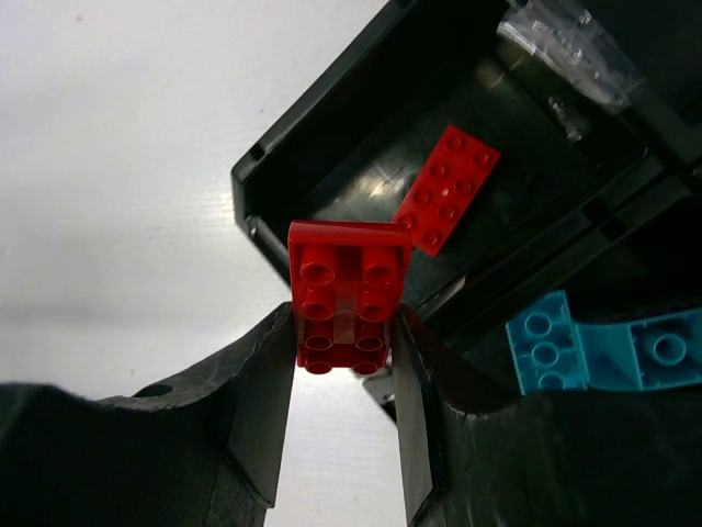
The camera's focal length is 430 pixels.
The camera sees the held red lego at (x=348, y=294) at a depth of 12.7 centimeters.
The distance from the camera to the flat red lego at (x=449, y=190) is 22.6 centimeters.
Between the surface at (x=479, y=45) and the surface at (x=309, y=441), the more distant from the lens is the surface at (x=309, y=441).
Along the camera's viewing axis, the surface at (x=505, y=164) is 23.6 centimeters out.
The distance between the lens and the surface at (x=145, y=90) is 30.1 centimeters.
